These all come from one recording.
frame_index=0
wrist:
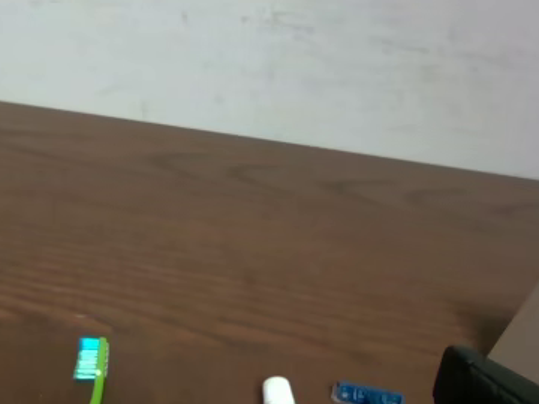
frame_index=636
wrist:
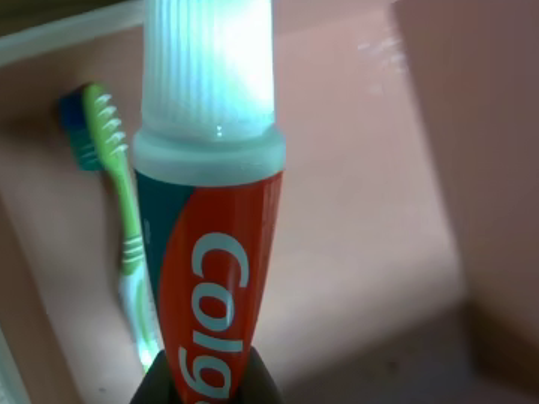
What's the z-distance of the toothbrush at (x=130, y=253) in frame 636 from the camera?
I'd say 18.7cm.

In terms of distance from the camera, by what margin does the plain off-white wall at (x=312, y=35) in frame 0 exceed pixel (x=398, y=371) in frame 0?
Around 20.8cm, I think.

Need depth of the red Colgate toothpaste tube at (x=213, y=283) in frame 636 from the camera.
It's roughly 6.5cm from the lens.

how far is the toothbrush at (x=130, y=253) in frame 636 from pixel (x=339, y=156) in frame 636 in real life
About 10.3cm.

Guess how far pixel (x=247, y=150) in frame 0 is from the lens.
57.8cm or so.

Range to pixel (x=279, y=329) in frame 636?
Depth: 21.9cm.

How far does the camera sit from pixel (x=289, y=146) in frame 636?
Maybe 21.6cm.

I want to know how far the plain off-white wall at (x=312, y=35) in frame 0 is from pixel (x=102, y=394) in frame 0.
Close to 43.2cm.

